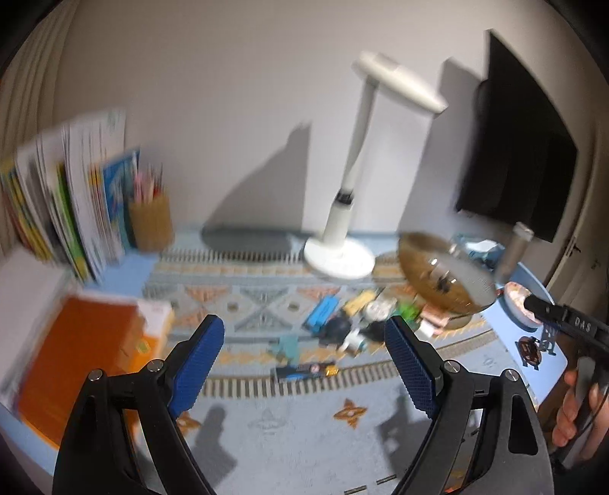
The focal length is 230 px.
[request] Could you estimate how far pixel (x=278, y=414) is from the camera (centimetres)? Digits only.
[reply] 22.6
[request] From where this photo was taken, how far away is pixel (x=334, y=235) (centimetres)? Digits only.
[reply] 50.8
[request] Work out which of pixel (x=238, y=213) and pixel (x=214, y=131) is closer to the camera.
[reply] pixel (x=214, y=131)
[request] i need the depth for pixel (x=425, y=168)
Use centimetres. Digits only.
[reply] 52.6
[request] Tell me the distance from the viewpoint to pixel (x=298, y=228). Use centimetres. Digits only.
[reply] 57.6
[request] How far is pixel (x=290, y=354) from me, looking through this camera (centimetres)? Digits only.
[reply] 29.7
